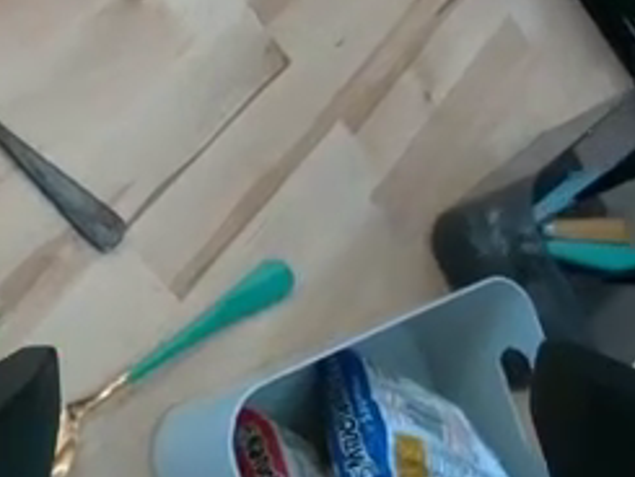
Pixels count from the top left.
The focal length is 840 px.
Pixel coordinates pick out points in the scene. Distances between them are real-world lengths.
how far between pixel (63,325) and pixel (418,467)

around 6.5 inches

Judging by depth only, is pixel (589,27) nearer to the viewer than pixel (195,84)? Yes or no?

no

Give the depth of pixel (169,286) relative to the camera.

around 15.8 inches

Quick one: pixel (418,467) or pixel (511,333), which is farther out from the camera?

pixel (511,333)

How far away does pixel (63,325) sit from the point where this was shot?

around 14.3 inches

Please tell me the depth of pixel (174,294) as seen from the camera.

around 15.8 inches

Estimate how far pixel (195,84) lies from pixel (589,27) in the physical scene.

around 14.8 inches

